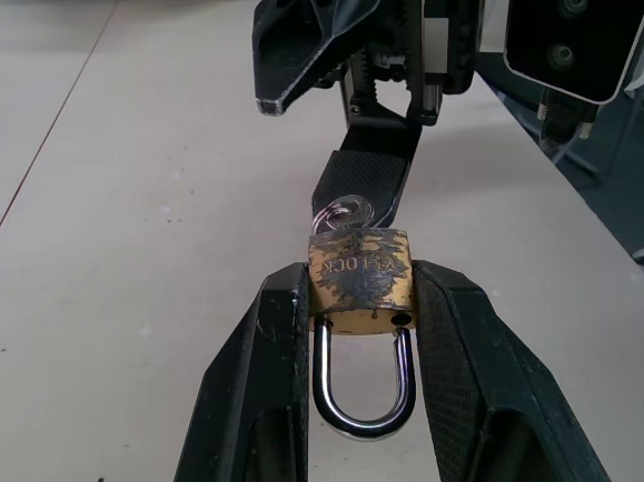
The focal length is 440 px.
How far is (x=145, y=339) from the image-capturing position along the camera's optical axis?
21.5 cm

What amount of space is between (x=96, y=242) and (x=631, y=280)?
31.6 centimetres

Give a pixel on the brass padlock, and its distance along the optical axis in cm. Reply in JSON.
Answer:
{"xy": [360, 282], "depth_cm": 9.3}

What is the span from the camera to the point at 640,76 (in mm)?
130

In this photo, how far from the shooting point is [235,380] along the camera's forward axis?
64 millimetres

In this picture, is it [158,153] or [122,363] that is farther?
[158,153]

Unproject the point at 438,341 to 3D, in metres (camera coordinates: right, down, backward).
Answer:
(0.021, 0.018, -0.077)

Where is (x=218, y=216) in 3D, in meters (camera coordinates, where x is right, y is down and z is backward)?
(-0.065, -0.016, -0.277)

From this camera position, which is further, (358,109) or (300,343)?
(358,109)

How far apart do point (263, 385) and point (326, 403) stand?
28 mm

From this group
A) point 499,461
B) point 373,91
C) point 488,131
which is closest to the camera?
point 499,461

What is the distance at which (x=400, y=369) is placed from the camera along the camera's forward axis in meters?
0.092

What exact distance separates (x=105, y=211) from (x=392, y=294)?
241 mm

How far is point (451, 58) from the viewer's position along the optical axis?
13.5cm

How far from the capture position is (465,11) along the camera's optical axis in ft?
0.410

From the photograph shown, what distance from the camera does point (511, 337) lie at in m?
0.068

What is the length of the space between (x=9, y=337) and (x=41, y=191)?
11.5 centimetres

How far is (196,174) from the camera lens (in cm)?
30.5
